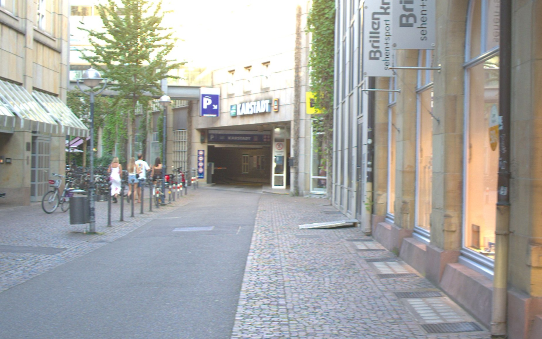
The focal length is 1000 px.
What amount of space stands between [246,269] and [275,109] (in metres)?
32.4

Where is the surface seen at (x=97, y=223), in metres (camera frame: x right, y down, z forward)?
(-3.73, 1.15, 21.51)

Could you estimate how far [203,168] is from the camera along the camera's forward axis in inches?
1962

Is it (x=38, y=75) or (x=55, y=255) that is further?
(x=38, y=75)

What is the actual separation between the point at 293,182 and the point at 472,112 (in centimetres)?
3792

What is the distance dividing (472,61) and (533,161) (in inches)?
149

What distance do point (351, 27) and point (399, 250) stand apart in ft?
44.4

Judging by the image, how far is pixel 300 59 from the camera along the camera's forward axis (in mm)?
43708

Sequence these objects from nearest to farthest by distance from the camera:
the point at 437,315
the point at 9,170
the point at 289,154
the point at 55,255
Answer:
the point at 437,315 < the point at 55,255 < the point at 9,170 < the point at 289,154

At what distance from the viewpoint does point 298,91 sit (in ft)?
144

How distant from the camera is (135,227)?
23960mm

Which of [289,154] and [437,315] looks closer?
[437,315]

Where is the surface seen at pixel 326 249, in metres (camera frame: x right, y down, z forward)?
(0.94, 1.33, 16.75)

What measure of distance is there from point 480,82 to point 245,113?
1540 inches

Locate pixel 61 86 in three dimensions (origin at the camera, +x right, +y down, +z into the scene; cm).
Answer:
(-750, -295, 3590)

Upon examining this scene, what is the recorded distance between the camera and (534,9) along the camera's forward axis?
763 cm

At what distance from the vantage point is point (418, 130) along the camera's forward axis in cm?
1512

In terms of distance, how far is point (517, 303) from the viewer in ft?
25.8

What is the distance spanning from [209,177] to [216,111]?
3751mm

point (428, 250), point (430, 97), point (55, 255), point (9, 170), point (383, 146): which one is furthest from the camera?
point (9, 170)

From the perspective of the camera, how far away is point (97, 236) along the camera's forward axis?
20.8 meters

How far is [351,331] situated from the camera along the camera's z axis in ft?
29.0

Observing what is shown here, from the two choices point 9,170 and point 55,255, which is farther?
point 9,170
